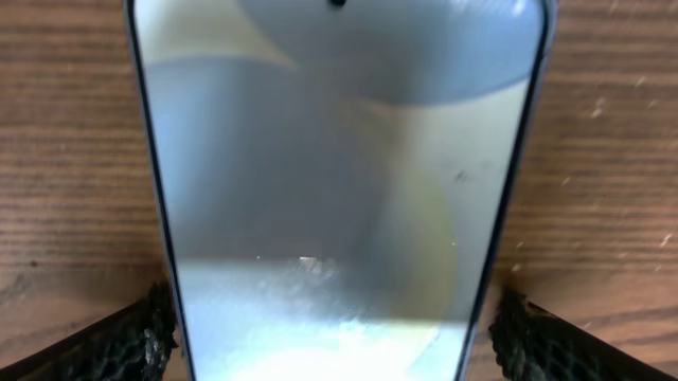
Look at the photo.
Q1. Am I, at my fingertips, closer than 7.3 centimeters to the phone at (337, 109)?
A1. Yes.

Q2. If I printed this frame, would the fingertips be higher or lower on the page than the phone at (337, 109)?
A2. Lower.

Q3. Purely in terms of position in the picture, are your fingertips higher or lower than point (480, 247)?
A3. Lower.

